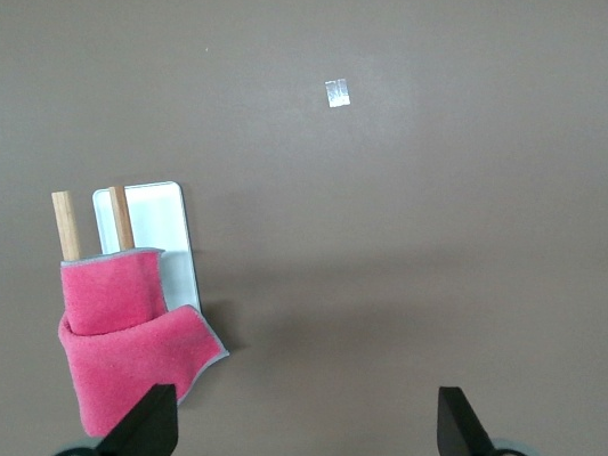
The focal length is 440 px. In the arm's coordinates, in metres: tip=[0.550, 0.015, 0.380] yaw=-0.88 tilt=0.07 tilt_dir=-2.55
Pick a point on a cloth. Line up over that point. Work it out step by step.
Cloth: pixel (124, 336)
Where the gripper would land: (331, 229)
Gap right in the image ≈ -0.199 m
Gap up in the image ≈ -0.081 m
Image right, in the arm's axes = (cos(yaw), sin(yaw)) = (cos(-0.88), sin(-0.88)) = (0.637, -0.771)
Image up, in the arm's axes = (-sin(yaw), cos(yaw)) = (0.771, 0.637)
Move = gap right * image right + gap up * image up = -0.199 * (0.637, -0.771) + (-0.081) * (0.771, 0.637) = (-0.189, 0.102) m
New position = tip + move = (0.550, 0.015) + (-0.189, 0.102) = (0.361, 0.117) m
Distance to move = sqrt((-0.189)^2 + 0.102^2) = 0.215 m
Lined up before the move (within 0.02 m)? 0.215 >= 0.02, so no
